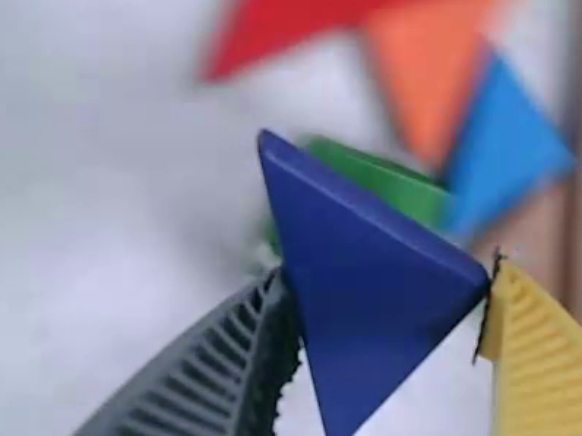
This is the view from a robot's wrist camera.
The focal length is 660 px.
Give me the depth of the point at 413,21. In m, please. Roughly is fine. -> About 0.13 metres.
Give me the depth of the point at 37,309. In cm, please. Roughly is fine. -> About 17 centimetres.
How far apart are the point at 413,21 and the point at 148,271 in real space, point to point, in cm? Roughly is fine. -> About 8 centimetres.
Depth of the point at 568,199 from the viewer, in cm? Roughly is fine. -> About 15 centimetres.
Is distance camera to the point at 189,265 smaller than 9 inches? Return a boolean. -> True
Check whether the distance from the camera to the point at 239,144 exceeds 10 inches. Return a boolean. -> False
